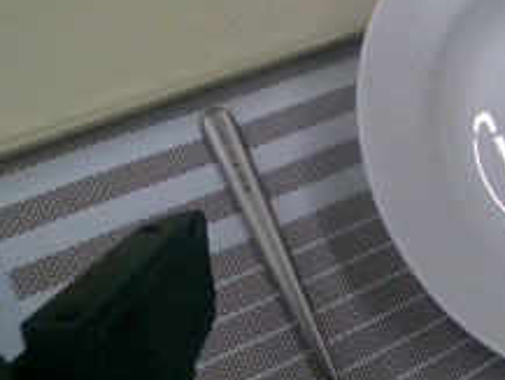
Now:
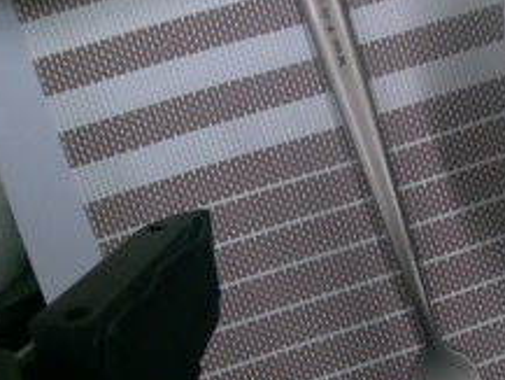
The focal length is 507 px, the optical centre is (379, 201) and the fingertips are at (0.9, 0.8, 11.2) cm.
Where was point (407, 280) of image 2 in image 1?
[318, 357]
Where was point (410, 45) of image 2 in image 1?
[300, 170]
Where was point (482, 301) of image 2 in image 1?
[383, 367]
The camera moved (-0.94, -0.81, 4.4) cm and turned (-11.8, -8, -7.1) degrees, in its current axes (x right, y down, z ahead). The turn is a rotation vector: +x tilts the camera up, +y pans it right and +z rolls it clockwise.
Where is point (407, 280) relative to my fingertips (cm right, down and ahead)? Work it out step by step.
Same point in image 1: (318, 357)
Lens distortion: small
Corrected for the turn = (318, 357) rotated by (11.8, 8, 7.1) degrees = (379, 243)
Disparity in y = 243 - 280 = -37 px
Pixels from centre = 243 - 201 = 42 px
Depth = (focal length * move down - pixels from centre * move ahead) / disparity = (507 * (-0.81) - 42 * 4.4) / (-37) = (-410.67 - 184.8) / (-37) = -595.47 / (-37) = 16.1 cm
Right of the camera = (x - centre x) * depth / focal length = (407 - 379) * 16.1 / 507 = 0.9 cm
Down from the camera = (y - centre y) * depth / focal length = (280 - 201) * 16.1 / 507 = 2.5 cm
From the fingertips = (right, down, depth) - fingertips = (0.9, 2.5, 16.1) - (0.9, 0.8, 11.2) = (0.0, 1.7, 4.9) cm
Would closing now pinch that exact spot? no
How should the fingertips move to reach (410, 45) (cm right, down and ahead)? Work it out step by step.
Same point in image 1: (300, 170)
Lens distortion: small
Corrected for the turn = (300, 170) rotated by (11.8, 8, 7.1) degrees = (381, 58)
Disparity in x = 381 - 410 = -29 px
Pixels from centre = 381 - 379 = 2 px
Depth = (focal length * move right - pixels from centre * move ahead) / disparity = (507 * (-0.94) - 2 * 4.4) / (-29) = (-476.58 - 8.8) / (-29) = -485.38 / (-29) = 16.7 cm
Right of the camera = (x - centre x) * depth / focal length = (410 - 379) * 16.7 / 507 = 1.0 cm
Down from the camera = (y - centre y) * depth / focal length = (45 - 201) * 16.7 / 507 = -5.1 cm
From the fingertips = (right, down, depth) - fingertips = (1.0, -5.1, 16.7) - (0.9, 0.8, 11.2) = (0.1, -5.9, 5.5) cm
Would closing now pinch that exact spot? no
